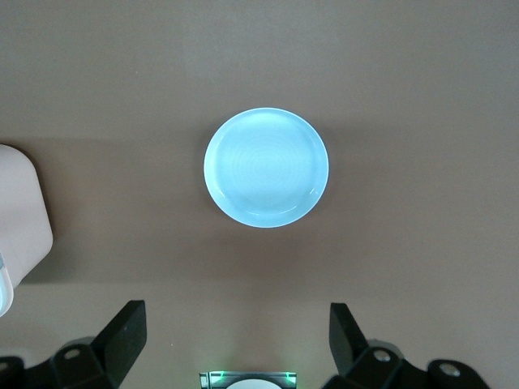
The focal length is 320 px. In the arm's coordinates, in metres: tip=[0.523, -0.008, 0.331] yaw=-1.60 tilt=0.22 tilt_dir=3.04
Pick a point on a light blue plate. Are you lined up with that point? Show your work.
Light blue plate: pixel (265, 164)
Where the gripper would land: (255, 164)
Gap right in the picture ≈ 0.015 m
Gap up in the picture ≈ 0.000 m
Picture right, in the arm's axes = (cos(yaw), sin(yaw)) = (cos(-1.60), sin(-1.60)) = (-0.029, -1.000)
Picture up, in the arm's axes = (-sin(yaw), cos(yaw)) = (1.000, -0.029)
Move = gap right * picture right + gap up * picture up = 0.015 * (-0.029, -1.000) + 0.000 * (1.000, -0.029) = (0.000, -0.015) m
Goal = tip + move = (0.523, -0.008) + (0.000, -0.015) = (0.523, -0.023) m
Length of the move = sqrt(0.000^2 + (-0.015)^2) = 0.015 m
Lined up (within 0.02 m)? 0.015 < 0.02, so yes
